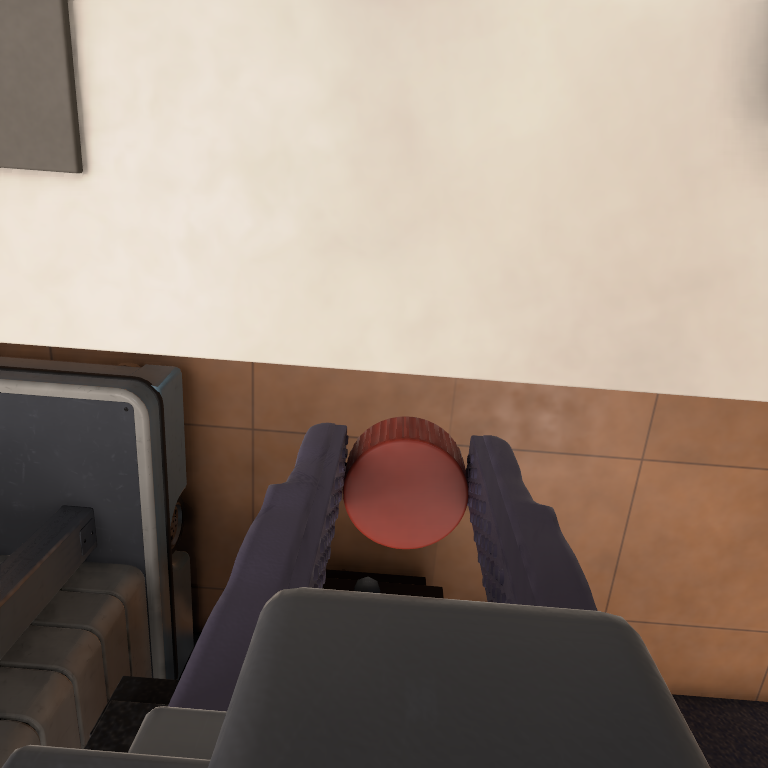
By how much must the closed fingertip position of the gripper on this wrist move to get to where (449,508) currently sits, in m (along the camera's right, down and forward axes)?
(0.011, 0.013, -0.012)

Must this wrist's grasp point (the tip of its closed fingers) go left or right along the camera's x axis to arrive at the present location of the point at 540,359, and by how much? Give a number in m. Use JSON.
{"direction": "right", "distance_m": 0.090}

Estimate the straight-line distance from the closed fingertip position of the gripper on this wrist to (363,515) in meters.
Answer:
0.02

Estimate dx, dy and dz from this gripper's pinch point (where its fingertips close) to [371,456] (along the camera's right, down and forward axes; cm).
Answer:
(-1.0, -0.2, -1.6)

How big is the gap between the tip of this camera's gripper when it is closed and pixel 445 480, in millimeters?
18

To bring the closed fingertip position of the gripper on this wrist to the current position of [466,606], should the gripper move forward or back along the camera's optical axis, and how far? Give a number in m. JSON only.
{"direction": "back", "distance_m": 0.120}

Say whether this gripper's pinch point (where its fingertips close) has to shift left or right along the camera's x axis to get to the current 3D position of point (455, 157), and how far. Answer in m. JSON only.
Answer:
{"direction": "right", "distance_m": 0.033}

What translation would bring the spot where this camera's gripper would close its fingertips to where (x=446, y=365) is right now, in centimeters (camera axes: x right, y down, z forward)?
(3.2, -3.2, 19.3)

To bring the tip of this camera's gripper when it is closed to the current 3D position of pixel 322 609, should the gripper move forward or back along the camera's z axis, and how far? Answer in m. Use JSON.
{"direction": "back", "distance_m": 0.121}

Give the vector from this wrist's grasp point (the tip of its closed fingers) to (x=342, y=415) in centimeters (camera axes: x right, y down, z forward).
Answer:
(-9.0, 4.3, 100.4)

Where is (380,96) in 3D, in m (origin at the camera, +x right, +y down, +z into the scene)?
(-0.002, -0.155, 0.313)

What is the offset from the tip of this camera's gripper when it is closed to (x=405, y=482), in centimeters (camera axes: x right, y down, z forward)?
(-0.1, 0.5, -1.4)

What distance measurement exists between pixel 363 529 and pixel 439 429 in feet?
0.11

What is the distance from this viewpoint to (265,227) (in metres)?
0.34

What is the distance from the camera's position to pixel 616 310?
0.35m

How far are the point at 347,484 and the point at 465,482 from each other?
0.102 ft

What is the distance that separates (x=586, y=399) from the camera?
1146 millimetres

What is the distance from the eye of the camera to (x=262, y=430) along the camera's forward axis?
1187mm

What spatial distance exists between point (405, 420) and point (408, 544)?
0.03 meters

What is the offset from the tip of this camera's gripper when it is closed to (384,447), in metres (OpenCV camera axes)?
(-0.006, -0.004, -0.017)
